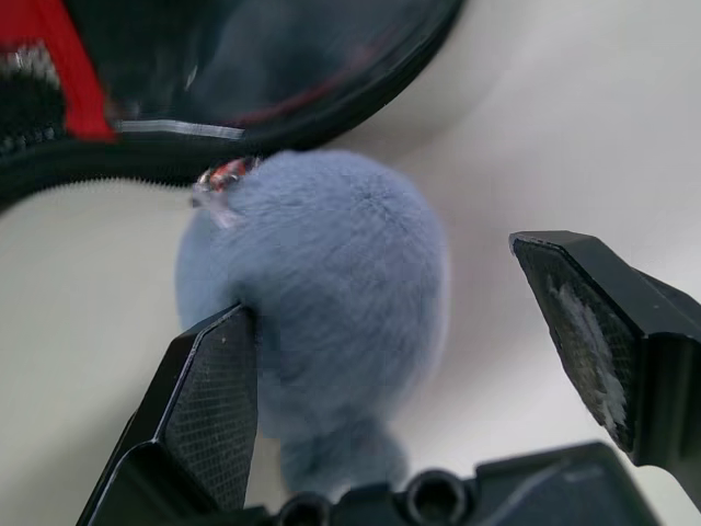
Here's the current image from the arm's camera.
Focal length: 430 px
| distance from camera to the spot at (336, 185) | 9.7 cm |
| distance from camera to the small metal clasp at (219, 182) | 11.2 cm |
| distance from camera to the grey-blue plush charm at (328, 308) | 9.4 cm |
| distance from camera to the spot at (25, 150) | 13.1 cm |
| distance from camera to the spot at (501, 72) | 15.2 cm |
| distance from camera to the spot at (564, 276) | 7.7 cm |
